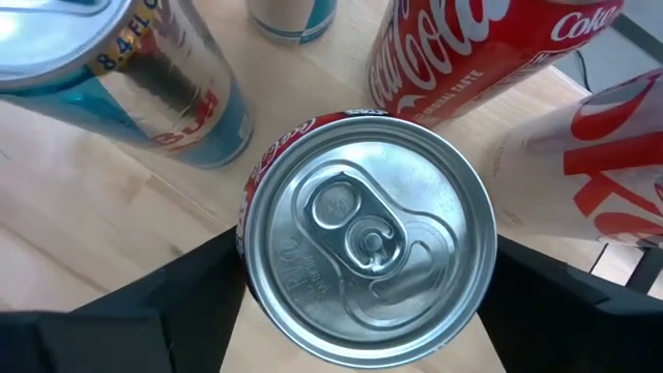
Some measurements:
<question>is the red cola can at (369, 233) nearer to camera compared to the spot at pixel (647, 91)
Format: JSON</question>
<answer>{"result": true}</answer>
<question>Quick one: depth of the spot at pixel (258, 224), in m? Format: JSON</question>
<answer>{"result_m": 0.078}</answer>
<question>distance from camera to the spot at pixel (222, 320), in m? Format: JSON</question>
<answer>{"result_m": 0.083}</answer>
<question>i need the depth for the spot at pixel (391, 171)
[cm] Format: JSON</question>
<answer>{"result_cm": 7.9}</answer>
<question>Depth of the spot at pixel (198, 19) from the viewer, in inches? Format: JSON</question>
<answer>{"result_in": 3.9}</answer>
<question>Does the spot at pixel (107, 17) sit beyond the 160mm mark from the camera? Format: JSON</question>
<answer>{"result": false}</answer>
